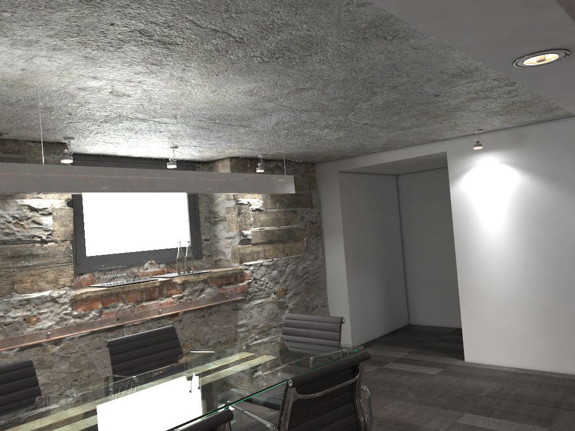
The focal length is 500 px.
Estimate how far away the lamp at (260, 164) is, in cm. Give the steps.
Edges: (260, 154), (260, 173)
True span ≈ 18.4 cm
Apparent span = 173 - 154 = 19 px
Depth = focal length × true span / apparent span = 500 × 18.4 / 19 = 484.2 cm
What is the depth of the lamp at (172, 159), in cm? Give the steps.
Edges: (173, 145), (171, 169)
True span ≈ 19.4 cm
Apparent span = √((173 - 171)² + (169 - 145)²) = 24 px
Depth = focal length × true span / apparent span = 500 × 19.4 / 24 = 404.2 cm
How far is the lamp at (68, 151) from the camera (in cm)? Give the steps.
Edges: (69, 136), (66, 163)
True span ≈ 18.7 cm
Apparent span = √((69 - 66)² + (163 - 136)²) = 27 px
Depth = focal length × true span / apparent span = 500 × 18.7 / 27 = 346.3 cm
